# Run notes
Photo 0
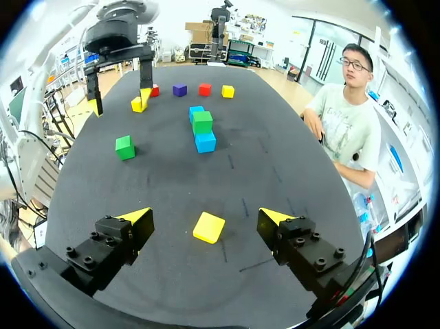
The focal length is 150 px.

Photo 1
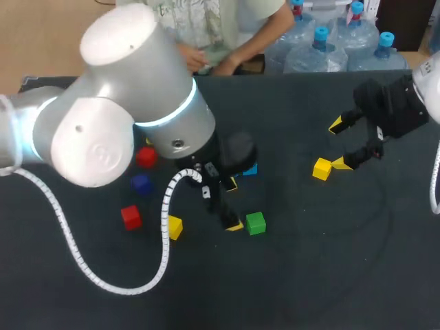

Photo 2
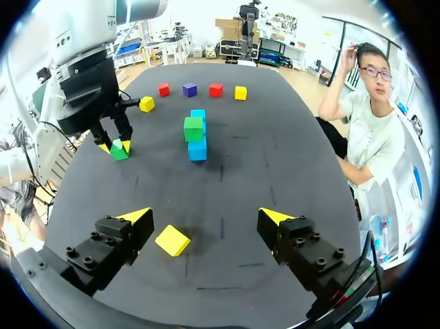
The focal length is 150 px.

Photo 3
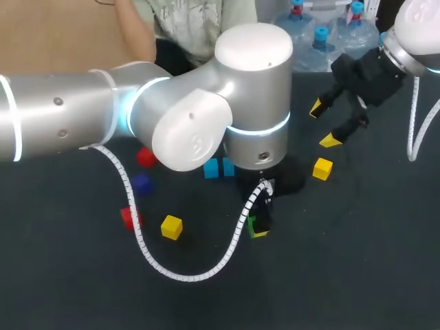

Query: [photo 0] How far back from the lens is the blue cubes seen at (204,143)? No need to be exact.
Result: Approximately 25 centimeters
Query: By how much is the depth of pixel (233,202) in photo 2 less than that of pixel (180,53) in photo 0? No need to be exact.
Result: 265 centimeters
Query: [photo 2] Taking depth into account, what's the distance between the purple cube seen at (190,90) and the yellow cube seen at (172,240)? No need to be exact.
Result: Approximately 37 centimeters
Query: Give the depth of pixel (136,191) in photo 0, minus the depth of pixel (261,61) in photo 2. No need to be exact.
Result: -268 centimeters
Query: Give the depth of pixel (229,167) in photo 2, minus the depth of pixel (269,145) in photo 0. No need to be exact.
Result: -5 centimeters
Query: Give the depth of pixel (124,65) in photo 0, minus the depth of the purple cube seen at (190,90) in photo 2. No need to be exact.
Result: 220 centimeters
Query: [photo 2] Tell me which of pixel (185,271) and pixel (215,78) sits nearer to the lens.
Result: Pixel (185,271)
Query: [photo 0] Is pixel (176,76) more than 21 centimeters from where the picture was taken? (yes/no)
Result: Yes
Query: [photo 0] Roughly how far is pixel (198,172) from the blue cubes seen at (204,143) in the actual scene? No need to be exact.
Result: Approximately 5 centimeters
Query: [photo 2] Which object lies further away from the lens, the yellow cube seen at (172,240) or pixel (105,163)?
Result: Pixel (105,163)
